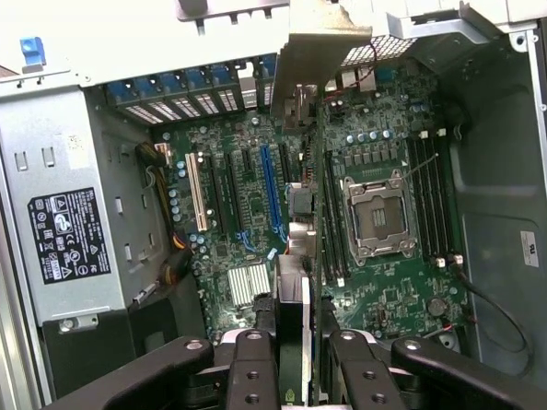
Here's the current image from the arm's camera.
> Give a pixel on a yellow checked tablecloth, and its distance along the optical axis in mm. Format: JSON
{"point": null, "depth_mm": null}
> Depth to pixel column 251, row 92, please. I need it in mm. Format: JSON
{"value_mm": 331}
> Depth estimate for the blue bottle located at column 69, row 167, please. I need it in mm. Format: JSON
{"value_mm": null}
